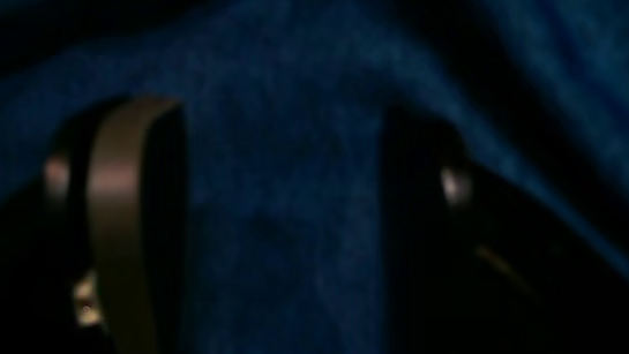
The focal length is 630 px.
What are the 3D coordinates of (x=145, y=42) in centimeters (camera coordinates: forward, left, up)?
(15.1, 4.1, 3.3)

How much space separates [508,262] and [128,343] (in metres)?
0.05

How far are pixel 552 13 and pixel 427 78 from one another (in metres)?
0.02

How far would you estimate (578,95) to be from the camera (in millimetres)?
97

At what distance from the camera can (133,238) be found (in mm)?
78

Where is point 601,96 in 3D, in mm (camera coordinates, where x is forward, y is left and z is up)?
(97, -43, 12)

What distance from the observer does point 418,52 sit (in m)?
0.12

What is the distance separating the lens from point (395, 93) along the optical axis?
11.8 centimetres

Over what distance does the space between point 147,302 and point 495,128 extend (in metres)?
0.06

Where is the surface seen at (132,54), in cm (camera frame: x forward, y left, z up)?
(15.1, 4.4, 3.0)

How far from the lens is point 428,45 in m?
0.11

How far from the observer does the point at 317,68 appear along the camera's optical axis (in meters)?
0.13

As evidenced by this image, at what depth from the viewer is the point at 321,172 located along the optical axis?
0.420 ft

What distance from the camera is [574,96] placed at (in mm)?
97

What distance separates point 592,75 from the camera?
9.8 centimetres
